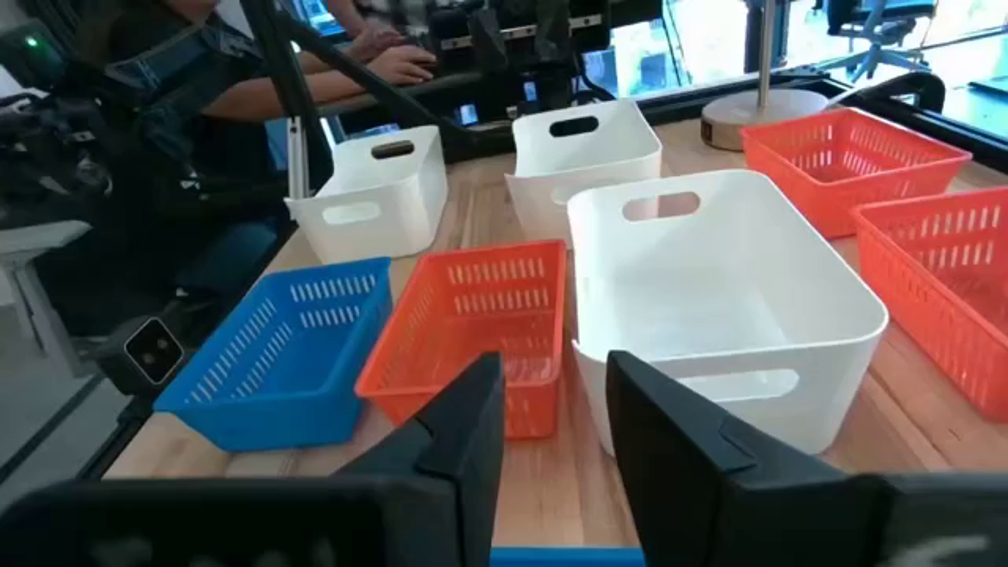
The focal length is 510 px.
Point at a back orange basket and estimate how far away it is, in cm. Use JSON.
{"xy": [933, 238], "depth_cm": 34.3}
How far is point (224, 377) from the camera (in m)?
0.352
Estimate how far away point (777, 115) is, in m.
0.600
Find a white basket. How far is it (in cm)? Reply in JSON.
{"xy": [589, 150], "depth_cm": 59.5}
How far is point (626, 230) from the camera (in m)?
0.400
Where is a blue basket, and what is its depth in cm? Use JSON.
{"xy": [257, 377], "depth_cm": 38.0}
